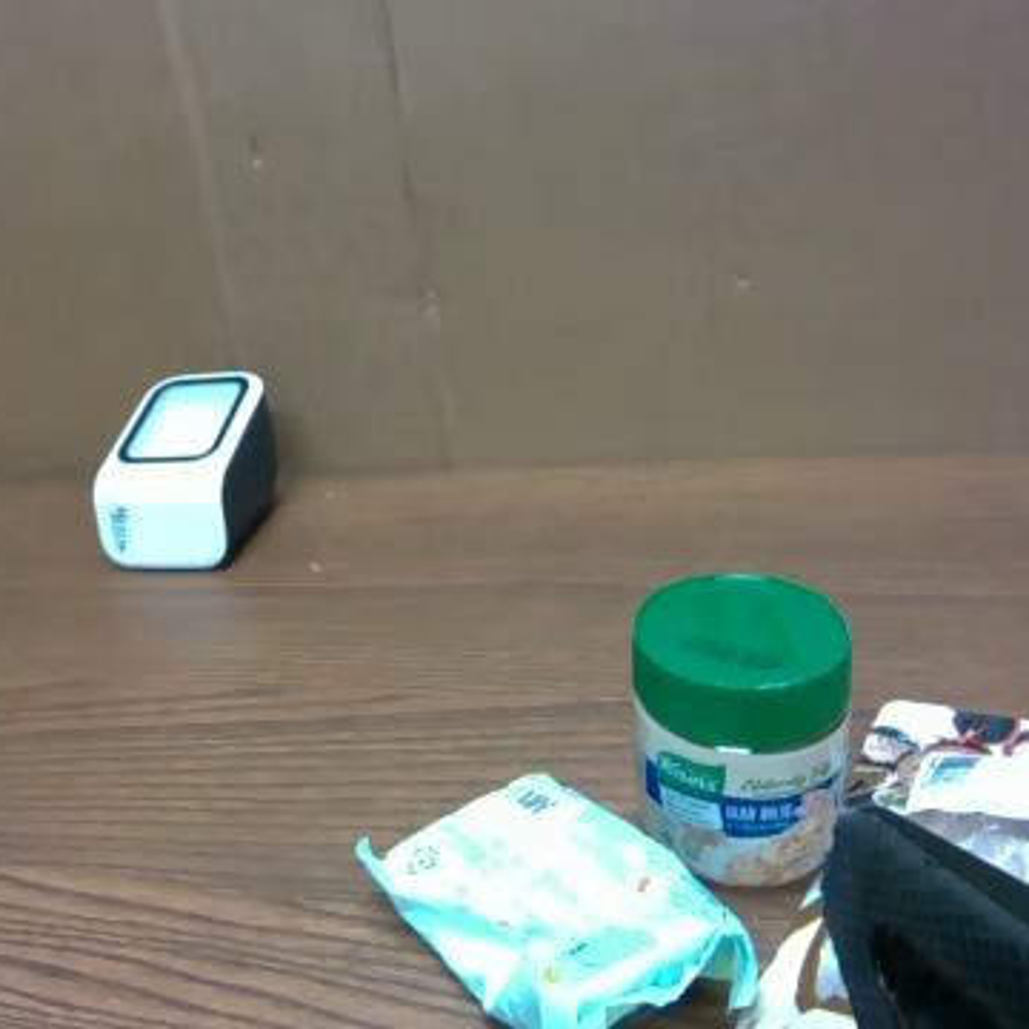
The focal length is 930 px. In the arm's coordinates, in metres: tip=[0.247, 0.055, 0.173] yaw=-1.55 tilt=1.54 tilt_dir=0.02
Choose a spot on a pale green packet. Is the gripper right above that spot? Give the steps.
Pale green packet: at (558, 901)
Going straight down, the gripper lands: below the image
Gap right in the image ~ 0.028 m
Gap up in the image ~ 0.129 m
Image right, in the arm's axes = (cos(yaw), sin(yaw)) = (cos(-1.55), sin(-1.55)) = (0.021, -1.000)
Image up, in the arm's axes = (-sin(yaw), cos(yaw)) = (1.000, 0.021)
Move = gap right * image right + gap up * image up = 0.028 * (0.021, -1.000) + 0.129 * (1.000, 0.021) = (0.130, -0.025) m
Target = tip + move = (0.247, 0.055) + (0.130, -0.025) = (0.377, 0.030) m
Distance to move = sqrt(0.130**2 + (-0.025)**2) = 0.132 m
Lined up (within 0.02 m)? 0.132 >= 0.02, so no
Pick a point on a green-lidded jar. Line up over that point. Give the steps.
Green-lidded jar: at (741, 724)
Going straight down, the gripper lands: below the image
Gap right in the image ~ 0.088 m
Gap up in the image ~ 0.148 m
Image right, in the arm's axes = (cos(yaw), sin(yaw)) = (cos(-1.55), sin(-1.55)) = (0.021, -1.000)
Image up, in the arm's axes = (-sin(yaw), cos(yaw)) = (1.000, 0.021)
Move = gap right * image right + gap up * image up = 0.088 * (0.021, -1.000) + 0.148 * (1.000, 0.021) = (0.150, -0.085) m
Target = tip + move = (0.247, 0.055) + (0.150, -0.085) = (0.397, -0.030) m
Distance to move = sqrt(0.150**2 + (-0.085)**2) = 0.172 m
Lined up already (within 0.02 m)? 0.172 >= 0.02, so no
